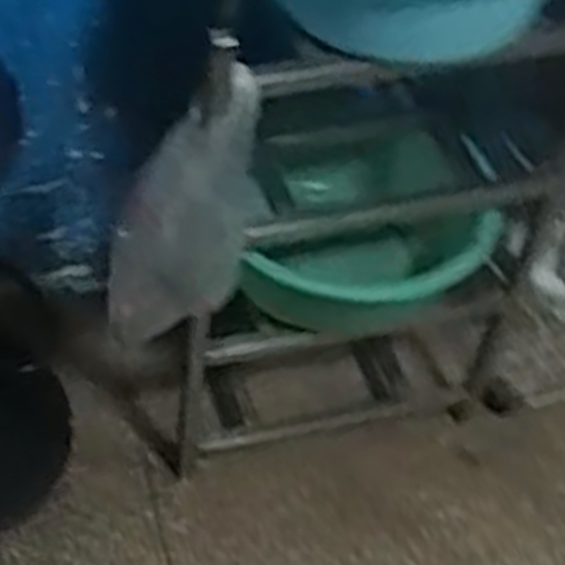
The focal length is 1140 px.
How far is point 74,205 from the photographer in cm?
162.8

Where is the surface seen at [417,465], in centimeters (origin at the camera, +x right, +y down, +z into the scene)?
(18.7, 25.6, 160.2)

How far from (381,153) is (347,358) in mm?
356

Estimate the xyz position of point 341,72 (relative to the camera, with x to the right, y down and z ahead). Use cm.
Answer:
(5.2, -19.5, 111.3)

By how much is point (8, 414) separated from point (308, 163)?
527 millimetres

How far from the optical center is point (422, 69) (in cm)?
114.7

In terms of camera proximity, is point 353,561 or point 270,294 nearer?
point 270,294

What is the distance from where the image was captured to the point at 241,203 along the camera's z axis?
119.2 cm

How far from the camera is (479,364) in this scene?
5.502ft

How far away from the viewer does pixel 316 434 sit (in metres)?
1.609

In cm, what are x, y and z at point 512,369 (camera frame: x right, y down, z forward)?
(31.2, 12.1, 160.7)

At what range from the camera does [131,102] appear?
1555 millimetres

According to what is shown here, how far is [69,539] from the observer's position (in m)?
1.462

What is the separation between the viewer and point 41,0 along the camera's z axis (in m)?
1.408

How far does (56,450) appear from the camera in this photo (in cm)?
151.0

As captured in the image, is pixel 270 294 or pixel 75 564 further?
pixel 75 564

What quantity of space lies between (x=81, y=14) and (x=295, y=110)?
1.089 feet

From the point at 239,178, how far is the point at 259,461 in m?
0.539

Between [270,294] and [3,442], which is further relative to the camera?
[3,442]

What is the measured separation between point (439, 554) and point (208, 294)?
53.0 centimetres

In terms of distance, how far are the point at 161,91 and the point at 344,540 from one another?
0.647 metres
